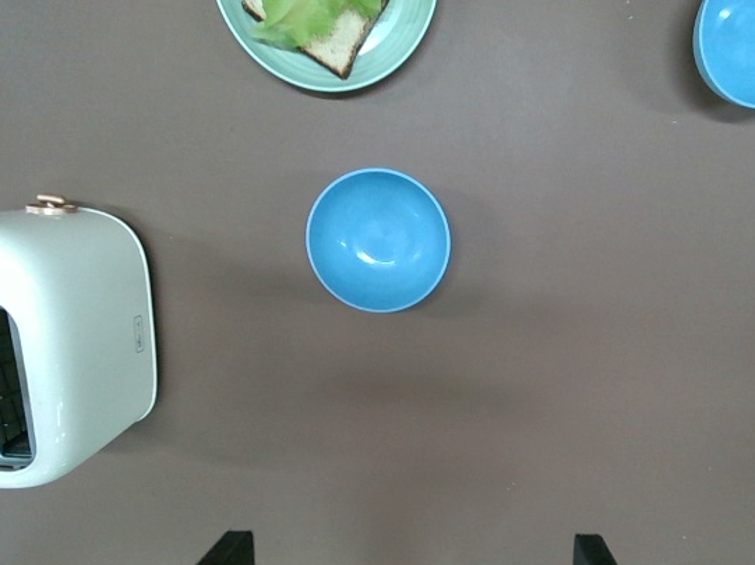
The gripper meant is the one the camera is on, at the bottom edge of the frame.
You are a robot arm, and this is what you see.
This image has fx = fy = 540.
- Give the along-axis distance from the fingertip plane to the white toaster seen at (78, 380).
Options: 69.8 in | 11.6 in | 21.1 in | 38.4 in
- 11.6 in
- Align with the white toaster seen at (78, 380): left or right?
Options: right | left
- left
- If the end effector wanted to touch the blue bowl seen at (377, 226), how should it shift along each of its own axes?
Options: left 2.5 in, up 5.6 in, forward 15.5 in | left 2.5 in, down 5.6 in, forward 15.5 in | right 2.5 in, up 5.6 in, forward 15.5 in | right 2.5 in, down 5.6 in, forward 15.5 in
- left 2.5 in, up 5.6 in, forward 15.5 in
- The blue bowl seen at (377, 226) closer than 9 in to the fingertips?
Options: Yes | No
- No
